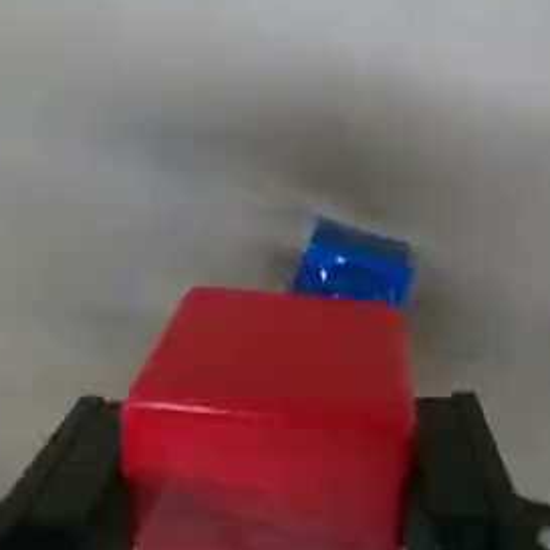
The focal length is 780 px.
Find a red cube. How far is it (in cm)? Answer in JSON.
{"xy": [270, 414], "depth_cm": 11.7}
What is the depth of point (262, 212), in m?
0.254
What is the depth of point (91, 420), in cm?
12.9
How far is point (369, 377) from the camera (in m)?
0.129
